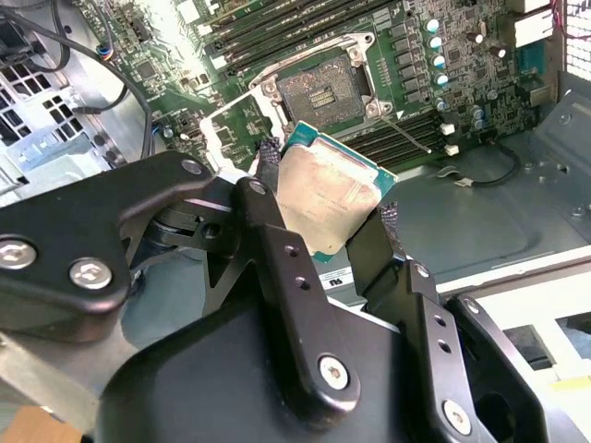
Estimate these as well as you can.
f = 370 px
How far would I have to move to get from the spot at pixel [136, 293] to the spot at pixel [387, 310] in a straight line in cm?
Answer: 30.4
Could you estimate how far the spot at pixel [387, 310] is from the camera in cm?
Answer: 11.1
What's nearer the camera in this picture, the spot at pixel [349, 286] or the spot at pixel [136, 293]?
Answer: spot at pixel [349, 286]
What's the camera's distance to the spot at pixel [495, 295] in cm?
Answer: 21.2
